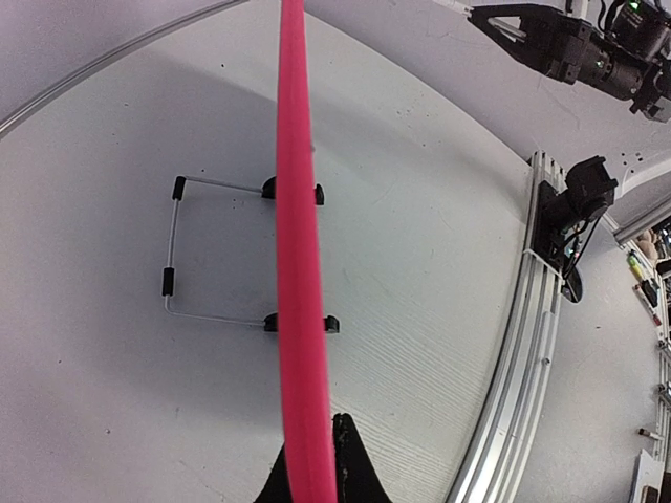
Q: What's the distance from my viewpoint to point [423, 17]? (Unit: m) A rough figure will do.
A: I'd say 0.59 meters.
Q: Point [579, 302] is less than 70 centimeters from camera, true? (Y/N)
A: Y
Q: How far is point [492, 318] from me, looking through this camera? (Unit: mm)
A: The camera is 439 millimeters from point [492, 318].
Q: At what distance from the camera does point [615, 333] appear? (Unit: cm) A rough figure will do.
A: I'd say 51 centimeters.
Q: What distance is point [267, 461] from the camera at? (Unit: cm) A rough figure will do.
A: Roughly 28 centimeters.
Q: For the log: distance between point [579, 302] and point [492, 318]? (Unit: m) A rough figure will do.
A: approx 0.22 meters
